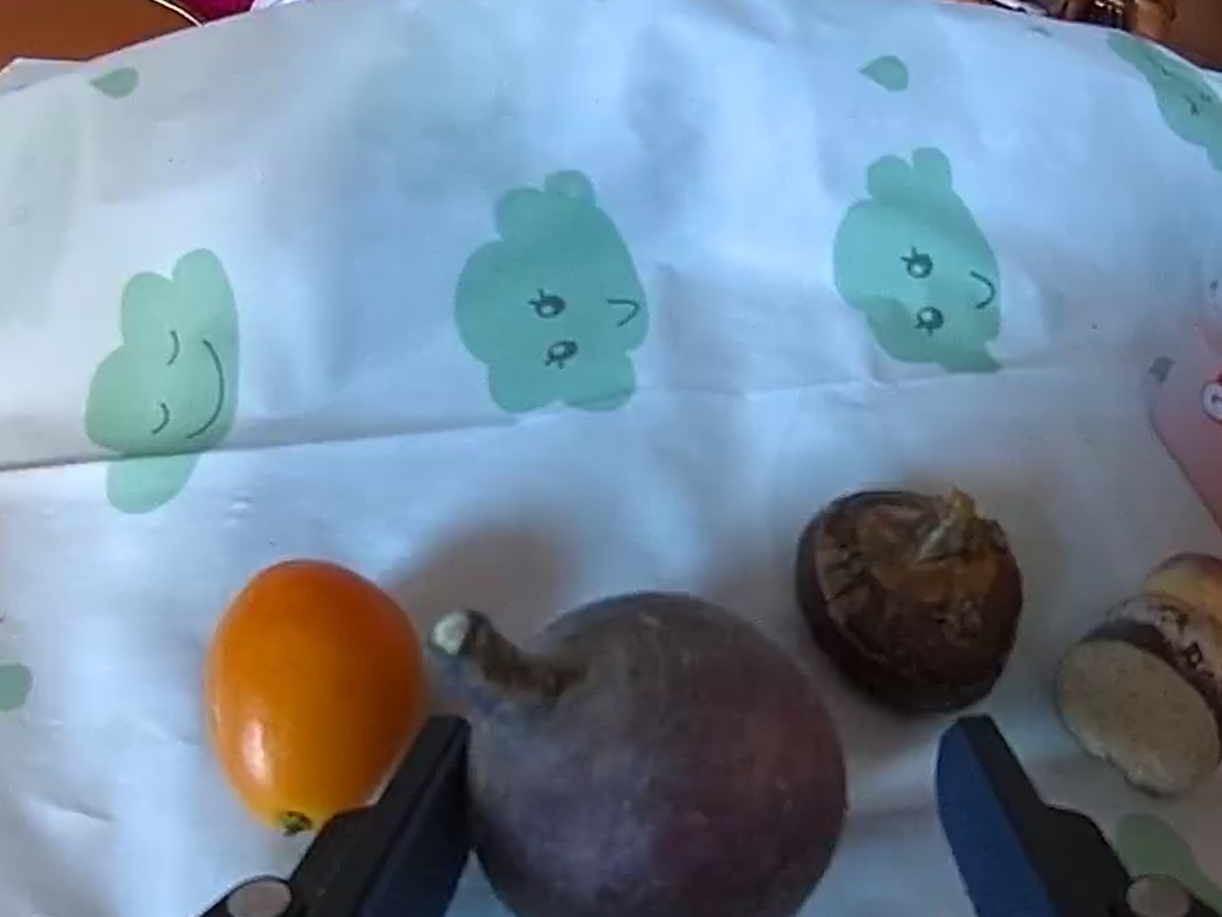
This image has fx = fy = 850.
> If the brown fruit at pixel (x=910, y=602) and the cake slice at pixel (x=1168, y=679) were swept rightward together in the camera's view, which of the cake slice at pixel (x=1168, y=679) or the brown fruit at pixel (x=910, y=602) would be at the back, liable to be bumped from behind?
the brown fruit
> Where would you grab the cake slice at pixel (x=1168, y=679), its left or right side, to pull it out toward the nearest side edge of the image?
right
> Of two statements, 'the brown fruit at pixel (x=910, y=602) is left of the centre' and 'the brown fruit at pixel (x=910, y=602) is right of the centre', which is true, the first or the second?
the second
> In a depth map coloured red for near and blue for far, would the brown fruit at pixel (x=910, y=602) be bluer than the dark purple fruit at pixel (x=659, y=790)?
yes
> If a torch held at the camera lights two identical objects, which ends up lit more weakly, the brown fruit at pixel (x=910, y=602) or the dark purple fruit at pixel (x=659, y=790)?
the brown fruit
> If I put my fingers on the right side of the small orange fruit at pixel (x=311, y=686), from the camera's view, are they between the small orange fruit at pixel (x=311, y=686) and the dark purple fruit at pixel (x=659, y=790)?
yes
